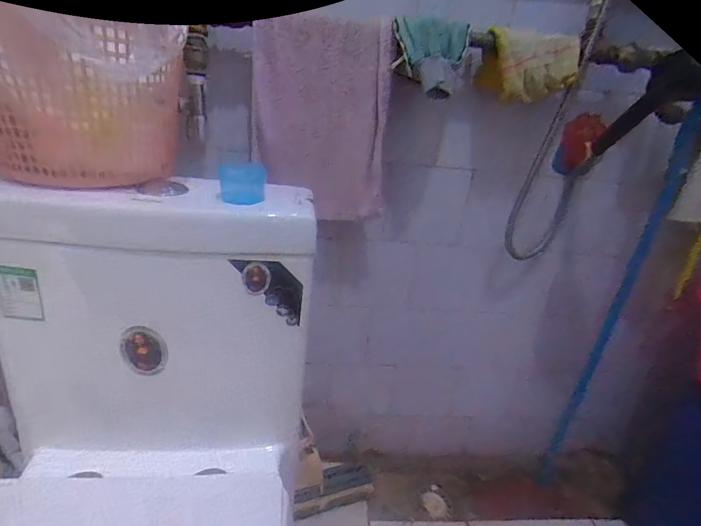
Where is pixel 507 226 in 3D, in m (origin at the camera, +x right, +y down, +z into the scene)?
(0.289, -0.067, 0.750)

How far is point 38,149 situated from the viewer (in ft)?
1.40

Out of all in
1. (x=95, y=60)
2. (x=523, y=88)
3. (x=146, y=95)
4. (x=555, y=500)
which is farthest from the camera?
(x=555, y=500)

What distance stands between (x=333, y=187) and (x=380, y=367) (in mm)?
481

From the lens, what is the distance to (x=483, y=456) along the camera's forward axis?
105.2 centimetres

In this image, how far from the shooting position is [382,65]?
1.963 ft

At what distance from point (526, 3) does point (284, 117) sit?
1.337 ft

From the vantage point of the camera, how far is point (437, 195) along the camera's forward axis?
77.0 cm

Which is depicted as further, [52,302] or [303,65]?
[303,65]

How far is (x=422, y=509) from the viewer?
0.99m

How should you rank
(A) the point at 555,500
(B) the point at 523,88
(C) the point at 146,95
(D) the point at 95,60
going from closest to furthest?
(D) the point at 95,60 → (C) the point at 146,95 → (B) the point at 523,88 → (A) the point at 555,500

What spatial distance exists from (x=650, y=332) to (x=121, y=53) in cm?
95.3

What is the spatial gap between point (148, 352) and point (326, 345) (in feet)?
1.53

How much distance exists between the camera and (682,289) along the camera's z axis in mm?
709

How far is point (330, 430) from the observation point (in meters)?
1.00

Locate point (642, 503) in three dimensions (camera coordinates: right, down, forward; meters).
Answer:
(0.809, 0.664, 1.123)

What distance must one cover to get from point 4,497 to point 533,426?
1.05 meters

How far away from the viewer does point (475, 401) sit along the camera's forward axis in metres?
1.03

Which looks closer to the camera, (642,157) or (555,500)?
(642,157)

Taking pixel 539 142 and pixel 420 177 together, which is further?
pixel 420 177

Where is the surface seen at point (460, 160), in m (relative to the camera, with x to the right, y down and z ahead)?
(0.199, -0.184, 0.731)

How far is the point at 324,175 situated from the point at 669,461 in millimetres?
1091

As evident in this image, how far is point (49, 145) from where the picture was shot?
1.400 ft
